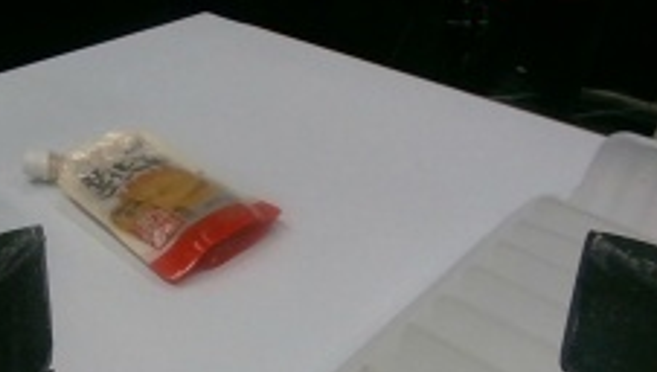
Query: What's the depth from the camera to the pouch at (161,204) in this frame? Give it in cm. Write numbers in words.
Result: thirty-seven centimetres
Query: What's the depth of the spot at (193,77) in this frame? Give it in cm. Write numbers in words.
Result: fifty-nine centimetres
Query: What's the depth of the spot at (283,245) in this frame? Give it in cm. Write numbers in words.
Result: thirty-eight centimetres
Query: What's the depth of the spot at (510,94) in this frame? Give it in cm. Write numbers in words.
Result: two hundred nineteen centimetres
